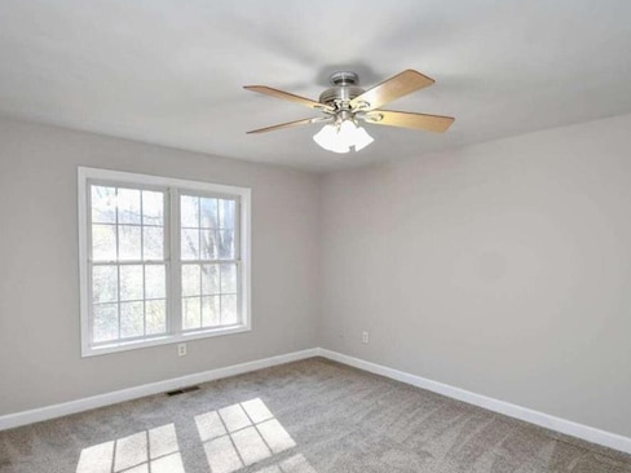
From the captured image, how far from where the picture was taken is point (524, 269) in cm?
319

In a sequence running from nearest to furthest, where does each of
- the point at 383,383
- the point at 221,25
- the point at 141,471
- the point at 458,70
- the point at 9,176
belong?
the point at 221,25 < the point at 458,70 < the point at 141,471 < the point at 9,176 < the point at 383,383

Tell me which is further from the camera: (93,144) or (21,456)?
(93,144)

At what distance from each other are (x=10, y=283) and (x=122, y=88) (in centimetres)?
184

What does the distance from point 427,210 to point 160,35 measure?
280cm

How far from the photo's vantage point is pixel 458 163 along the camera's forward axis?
365 cm

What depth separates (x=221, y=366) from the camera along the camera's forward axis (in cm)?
427

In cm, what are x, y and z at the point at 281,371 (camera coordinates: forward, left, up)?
(443, 38, -152)

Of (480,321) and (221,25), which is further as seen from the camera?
(480,321)

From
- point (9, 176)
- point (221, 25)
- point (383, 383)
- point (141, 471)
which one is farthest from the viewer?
point (383, 383)

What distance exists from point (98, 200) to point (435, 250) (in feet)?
10.2

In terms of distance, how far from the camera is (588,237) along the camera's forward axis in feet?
9.27

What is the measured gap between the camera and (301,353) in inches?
194

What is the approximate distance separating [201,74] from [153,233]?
2.09 m

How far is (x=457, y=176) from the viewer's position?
12.0 ft

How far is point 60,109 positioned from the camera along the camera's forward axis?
9.59 ft

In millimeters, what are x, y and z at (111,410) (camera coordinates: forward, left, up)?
(3430, 1720, -1482)

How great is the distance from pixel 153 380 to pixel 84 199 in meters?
1.77

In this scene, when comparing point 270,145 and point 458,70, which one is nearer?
point 458,70

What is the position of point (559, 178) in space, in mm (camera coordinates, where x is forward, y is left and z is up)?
(2996, -1903, 447)

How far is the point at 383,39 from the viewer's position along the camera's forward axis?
72.0 inches

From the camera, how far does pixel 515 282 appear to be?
3.24m

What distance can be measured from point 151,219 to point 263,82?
7.14 ft
